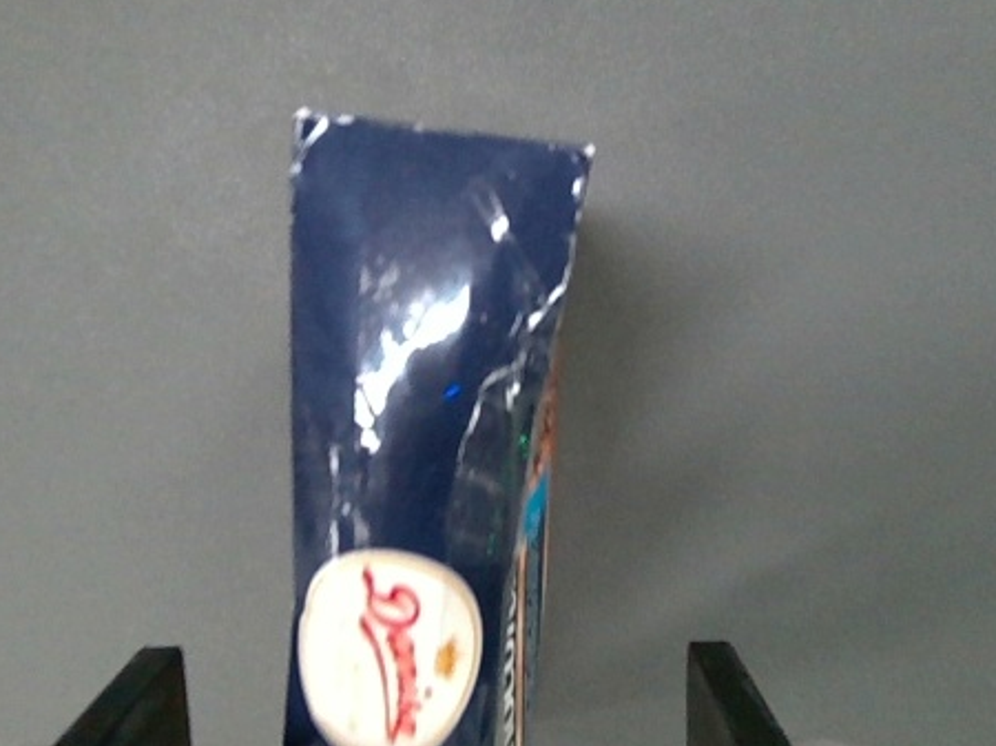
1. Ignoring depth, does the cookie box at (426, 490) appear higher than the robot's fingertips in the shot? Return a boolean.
true
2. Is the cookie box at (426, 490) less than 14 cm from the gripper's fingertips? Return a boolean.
true
